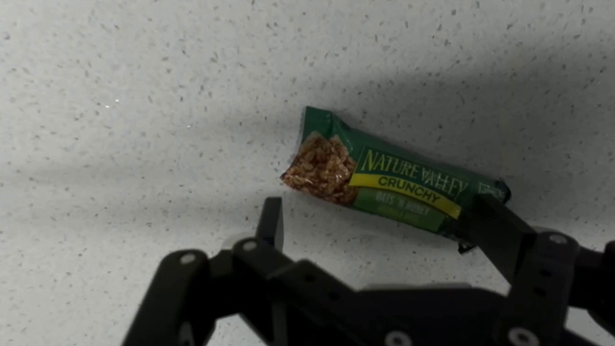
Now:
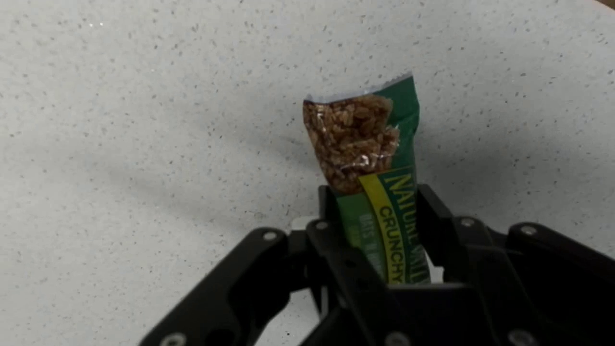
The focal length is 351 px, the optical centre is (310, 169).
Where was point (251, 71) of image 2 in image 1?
[295, 77]
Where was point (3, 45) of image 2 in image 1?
[33, 166]
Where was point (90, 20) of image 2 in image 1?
[104, 103]
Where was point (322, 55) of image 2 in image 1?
[372, 19]
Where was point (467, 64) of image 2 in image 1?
out of view
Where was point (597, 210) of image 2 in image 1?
out of view
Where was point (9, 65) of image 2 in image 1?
[48, 184]
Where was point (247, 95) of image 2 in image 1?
[301, 108]
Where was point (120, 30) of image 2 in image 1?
[138, 97]
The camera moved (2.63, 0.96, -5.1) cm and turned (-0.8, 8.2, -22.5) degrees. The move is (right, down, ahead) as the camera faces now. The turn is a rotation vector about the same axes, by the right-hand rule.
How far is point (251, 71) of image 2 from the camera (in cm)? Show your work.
In image 1: (295, 77)
Lens distortion: small
With the camera's turn undone = (295, 77) rotated by (0.8, -8.2, 22.5) degrees = (283, 62)
Parallax in x = 283 - 251 = 32 px
Pixels from centre = 283 - 310 = -27 px
Depth = (focal length · move right - pixels from centre · move ahead) / parallax = (351 · 2.63 - (-27) · (-5.1)) / 32 = (923.13 - 137.7) / 32 = 785.43 / 32 = 24.5 cm
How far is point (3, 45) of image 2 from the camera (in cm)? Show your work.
In image 1: (33, 166)
Lens distortion: small
With the camera's turn undone = (33, 166) rotated by (0.8, -8.2, 22.5) degrees = (-31, 29)
Parallax in x = -31 - 3 = -34 px
Pixels from centre = -31 - 310 = -341 px
Depth = (focal length · move right - pixels from centre · move ahead) / parallax = (351 · 2.63 - (-341) · (-5.1)) / (-34) = (923.13 - 1739.1) / (-34) = -815.97 / (-34) = 24.0 cm
